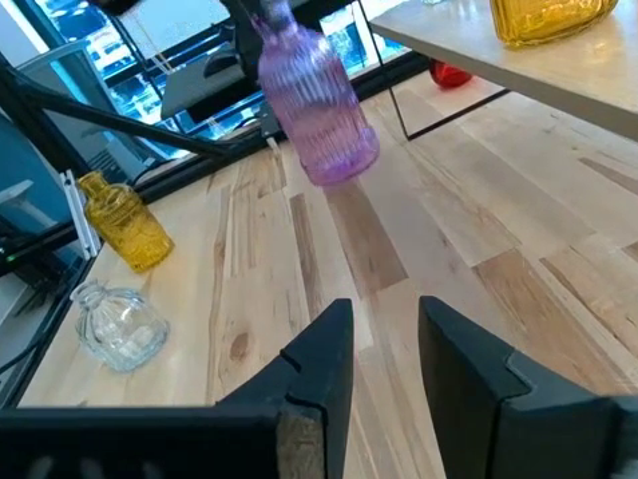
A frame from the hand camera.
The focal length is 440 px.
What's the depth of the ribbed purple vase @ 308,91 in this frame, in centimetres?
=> 30.8 centimetres
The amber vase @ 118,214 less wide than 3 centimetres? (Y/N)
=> N
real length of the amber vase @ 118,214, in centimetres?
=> 13.0 centimetres
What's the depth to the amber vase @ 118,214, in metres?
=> 0.517 metres
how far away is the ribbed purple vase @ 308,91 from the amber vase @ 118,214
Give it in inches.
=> 13.0 inches
